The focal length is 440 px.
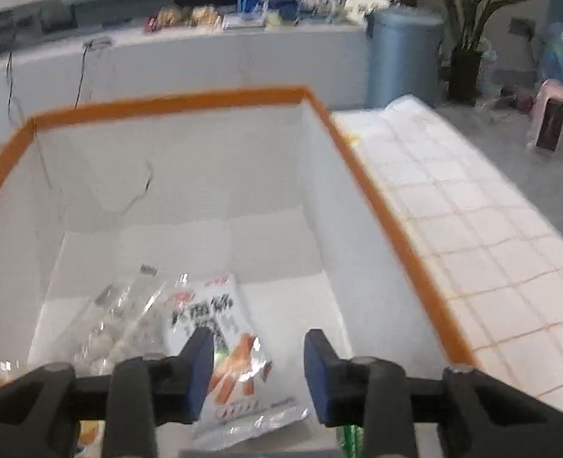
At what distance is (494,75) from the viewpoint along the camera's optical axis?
1.806 meters

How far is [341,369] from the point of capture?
94 mm

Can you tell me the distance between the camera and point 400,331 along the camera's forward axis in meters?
0.182

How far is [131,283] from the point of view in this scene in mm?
288

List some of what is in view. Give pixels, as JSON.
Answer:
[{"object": "white packet", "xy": [224, 356]}]

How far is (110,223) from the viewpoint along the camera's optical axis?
0.336 meters

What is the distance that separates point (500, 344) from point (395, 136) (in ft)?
0.969

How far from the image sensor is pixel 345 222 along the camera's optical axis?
0.248 meters

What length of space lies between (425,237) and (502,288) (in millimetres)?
77

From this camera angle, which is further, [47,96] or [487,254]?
[47,96]

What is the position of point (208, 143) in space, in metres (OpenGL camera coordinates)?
(-0.052, 0.061, -0.312)

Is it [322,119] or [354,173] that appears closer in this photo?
[354,173]

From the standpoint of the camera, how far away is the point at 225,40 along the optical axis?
135.7 cm

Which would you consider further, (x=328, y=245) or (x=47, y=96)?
(x=47, y=96)

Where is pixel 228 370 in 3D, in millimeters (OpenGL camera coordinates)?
(-28, -77, -234)

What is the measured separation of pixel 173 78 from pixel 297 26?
451mm

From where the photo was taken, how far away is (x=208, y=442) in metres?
0.198

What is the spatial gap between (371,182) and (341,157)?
0.032 metres
